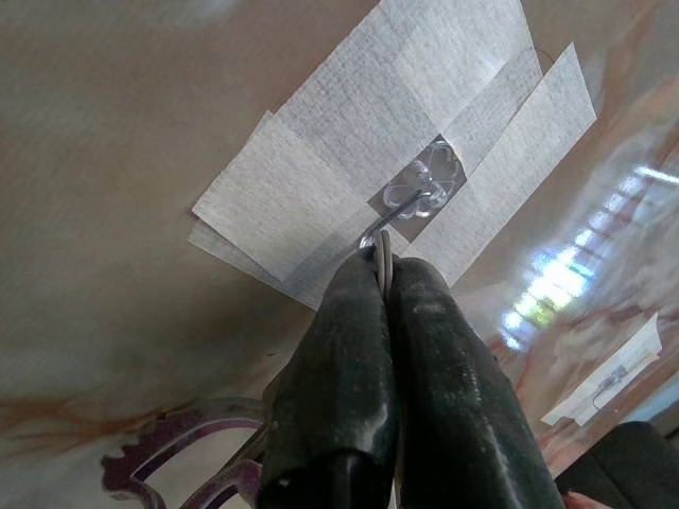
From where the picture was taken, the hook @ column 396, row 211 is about 12 centimeters away.
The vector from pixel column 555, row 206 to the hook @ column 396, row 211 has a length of 8 centimeters.
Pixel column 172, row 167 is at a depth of 9 centimeters.
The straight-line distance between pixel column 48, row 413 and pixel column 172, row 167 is 7 centimeters.
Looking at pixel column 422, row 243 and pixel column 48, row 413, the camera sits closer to pixel column 48, row 413.
